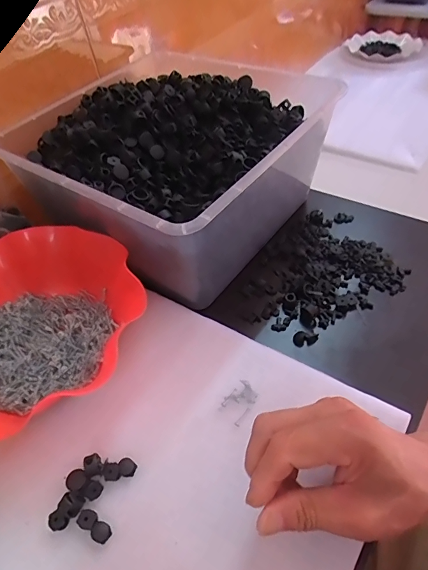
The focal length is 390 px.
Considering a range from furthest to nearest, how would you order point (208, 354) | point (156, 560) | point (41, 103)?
1. point (41, 103)
2. point (208, 354)
3. point (156, 560)

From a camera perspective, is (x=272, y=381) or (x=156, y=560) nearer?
(x=156, y=560)

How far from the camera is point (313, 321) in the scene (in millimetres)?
411

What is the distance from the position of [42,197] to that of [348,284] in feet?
1.207

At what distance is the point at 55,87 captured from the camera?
0.490 m

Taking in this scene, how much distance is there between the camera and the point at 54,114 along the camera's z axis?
18.54 inches

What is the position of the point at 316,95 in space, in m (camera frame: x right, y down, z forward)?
(0.115, -0.214, 0.451)

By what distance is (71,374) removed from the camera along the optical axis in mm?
350

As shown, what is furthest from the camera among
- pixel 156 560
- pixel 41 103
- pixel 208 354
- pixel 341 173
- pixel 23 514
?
pixel 341 173

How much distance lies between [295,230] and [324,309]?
0.124 m

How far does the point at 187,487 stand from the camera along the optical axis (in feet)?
1.007

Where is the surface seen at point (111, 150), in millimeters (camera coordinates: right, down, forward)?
(-106, -139, 411)

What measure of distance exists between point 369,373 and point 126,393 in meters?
0.220

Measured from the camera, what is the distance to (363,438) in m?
0.218

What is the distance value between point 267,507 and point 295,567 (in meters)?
0.083

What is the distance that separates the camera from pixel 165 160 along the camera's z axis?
16.75 inches

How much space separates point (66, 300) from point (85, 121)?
19.5cm

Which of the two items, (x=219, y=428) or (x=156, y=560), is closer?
(x=156, y=560)

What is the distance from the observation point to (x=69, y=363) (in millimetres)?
364

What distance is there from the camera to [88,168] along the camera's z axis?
0.415 metres

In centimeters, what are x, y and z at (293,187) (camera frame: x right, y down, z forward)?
(9.7, -11.9, 48.7)

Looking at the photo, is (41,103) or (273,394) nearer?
(273,394)

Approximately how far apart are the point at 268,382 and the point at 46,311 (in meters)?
0.247
